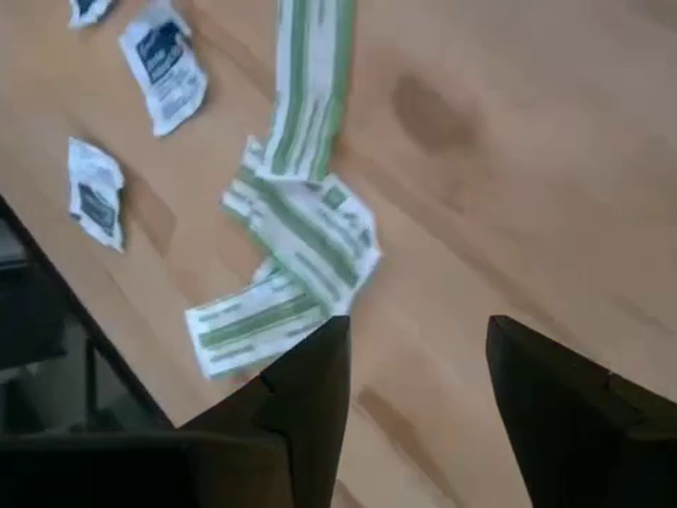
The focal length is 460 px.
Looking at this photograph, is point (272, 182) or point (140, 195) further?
point (140, 195)

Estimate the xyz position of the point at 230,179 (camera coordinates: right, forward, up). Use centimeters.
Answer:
(-4.6, 20.5, 3.2)

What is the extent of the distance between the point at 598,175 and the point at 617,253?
0.070 ft

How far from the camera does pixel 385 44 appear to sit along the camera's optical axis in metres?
0.145

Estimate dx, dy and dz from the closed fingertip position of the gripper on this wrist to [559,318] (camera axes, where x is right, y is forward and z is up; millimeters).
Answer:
(44, 22, 0)

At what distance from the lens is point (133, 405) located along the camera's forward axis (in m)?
0.320

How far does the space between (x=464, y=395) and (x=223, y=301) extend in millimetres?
121

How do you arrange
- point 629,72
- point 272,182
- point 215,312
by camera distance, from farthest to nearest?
point 215,312 → point 272,182 → point 629,72

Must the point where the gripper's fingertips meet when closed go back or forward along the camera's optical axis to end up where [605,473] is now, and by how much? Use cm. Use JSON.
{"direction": "back", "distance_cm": 5.0}

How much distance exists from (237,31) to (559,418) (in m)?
0.175

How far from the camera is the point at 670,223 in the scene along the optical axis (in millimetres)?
107

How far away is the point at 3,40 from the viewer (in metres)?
0.308

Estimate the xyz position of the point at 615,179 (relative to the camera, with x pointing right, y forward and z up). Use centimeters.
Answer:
(7.2, 11.2, 1.9)

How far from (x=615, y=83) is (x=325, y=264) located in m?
0.112

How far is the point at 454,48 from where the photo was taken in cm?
13.1

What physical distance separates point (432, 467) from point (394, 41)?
15.4cm

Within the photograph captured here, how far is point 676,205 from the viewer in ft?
0.345

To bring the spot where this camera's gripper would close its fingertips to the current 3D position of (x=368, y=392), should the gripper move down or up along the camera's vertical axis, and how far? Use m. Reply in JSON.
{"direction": "down", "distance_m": 0.038}

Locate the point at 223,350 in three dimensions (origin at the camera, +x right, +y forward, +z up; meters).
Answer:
(-0.053, 0.219, -0.045)

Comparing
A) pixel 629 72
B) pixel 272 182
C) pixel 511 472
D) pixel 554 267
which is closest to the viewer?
pixel 629 72

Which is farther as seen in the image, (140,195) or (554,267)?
(140,195)

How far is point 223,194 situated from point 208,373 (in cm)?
8.5

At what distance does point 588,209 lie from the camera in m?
0.118

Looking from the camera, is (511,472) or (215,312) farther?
(215,312)

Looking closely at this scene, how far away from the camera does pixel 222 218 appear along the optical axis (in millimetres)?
215

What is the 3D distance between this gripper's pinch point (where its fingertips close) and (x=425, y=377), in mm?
66

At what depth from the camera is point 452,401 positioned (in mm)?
162
